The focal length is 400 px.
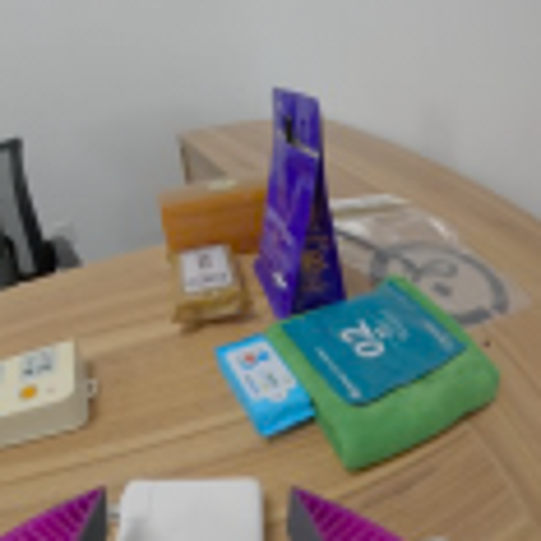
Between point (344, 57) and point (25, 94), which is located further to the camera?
point (25, 94)

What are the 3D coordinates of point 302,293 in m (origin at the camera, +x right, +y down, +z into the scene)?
(0.028, 0.019, 0.350)

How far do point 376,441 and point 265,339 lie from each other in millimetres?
121

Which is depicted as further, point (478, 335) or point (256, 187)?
point (256, 187)

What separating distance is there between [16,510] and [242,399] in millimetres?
177

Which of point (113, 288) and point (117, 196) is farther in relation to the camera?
point (117, 196)

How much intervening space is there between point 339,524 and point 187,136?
114.5cm

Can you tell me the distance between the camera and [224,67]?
147.2 centimetres

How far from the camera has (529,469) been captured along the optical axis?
0.701ft

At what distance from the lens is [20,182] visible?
2.806 ft

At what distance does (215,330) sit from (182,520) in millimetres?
195

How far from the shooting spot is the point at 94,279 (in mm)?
450

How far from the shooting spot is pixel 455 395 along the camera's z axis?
251 millimetres

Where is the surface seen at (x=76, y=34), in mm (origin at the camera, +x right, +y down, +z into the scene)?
(-641, -907, 1167)

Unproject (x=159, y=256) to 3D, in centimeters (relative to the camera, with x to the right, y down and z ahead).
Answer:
(-13.5, -1.9, 48.6)

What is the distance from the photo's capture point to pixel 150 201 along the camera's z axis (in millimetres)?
1577

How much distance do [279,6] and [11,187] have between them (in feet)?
3.55

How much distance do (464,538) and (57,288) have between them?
477 mm

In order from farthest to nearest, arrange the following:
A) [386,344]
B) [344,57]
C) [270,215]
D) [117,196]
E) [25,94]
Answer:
[117,196] → [25,94] → [344,57] → [270,215] → [386,344]

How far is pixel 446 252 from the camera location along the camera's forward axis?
46.8 centimetres

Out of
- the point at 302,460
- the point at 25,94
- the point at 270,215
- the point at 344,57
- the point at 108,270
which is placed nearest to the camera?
the point at 302,460

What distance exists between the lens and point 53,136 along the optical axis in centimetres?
129.9

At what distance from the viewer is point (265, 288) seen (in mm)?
402
